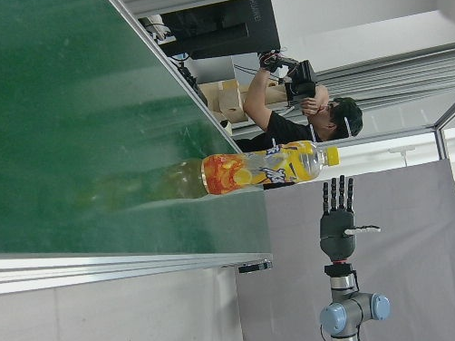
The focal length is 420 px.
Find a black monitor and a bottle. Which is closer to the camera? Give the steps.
Black monitor: pixel (235, 26), depth ≈ 119.7 cm
Bottle: pixel (297, 161), depth ≈ 70.5 cm
Depths: 70.5 < 119.7
Closer to the camera: bottle
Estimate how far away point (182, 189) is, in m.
0.56
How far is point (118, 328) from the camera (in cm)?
73.4
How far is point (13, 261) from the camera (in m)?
0.23
